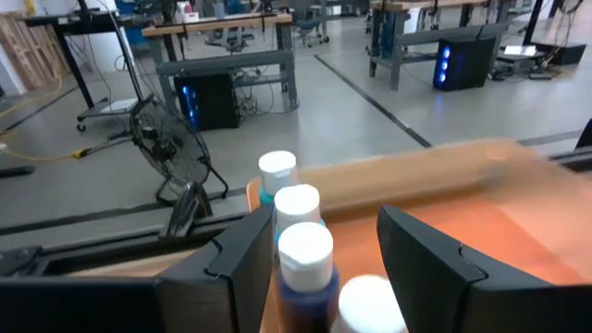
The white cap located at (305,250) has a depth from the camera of 14.2 centimetres.
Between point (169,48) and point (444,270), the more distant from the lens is point (169,48).
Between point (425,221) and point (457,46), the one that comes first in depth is point (425,221).
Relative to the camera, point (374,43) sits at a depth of 351.1 centimetres.
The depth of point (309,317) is 15.3 centimetres.
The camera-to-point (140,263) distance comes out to 27.5 centimetres.
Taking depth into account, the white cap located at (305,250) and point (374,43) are 380.0 centimetres apart.
